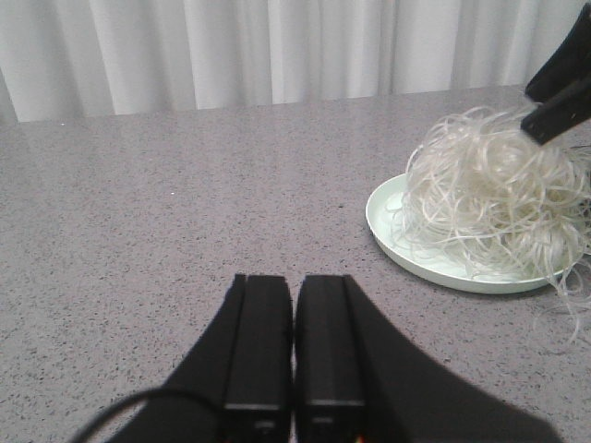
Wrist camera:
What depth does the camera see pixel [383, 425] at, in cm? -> Approximately 6.8cm
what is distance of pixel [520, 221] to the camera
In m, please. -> Approximately 0.331m
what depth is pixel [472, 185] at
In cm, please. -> Approximately 34.1cm
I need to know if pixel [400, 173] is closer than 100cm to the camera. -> Yep
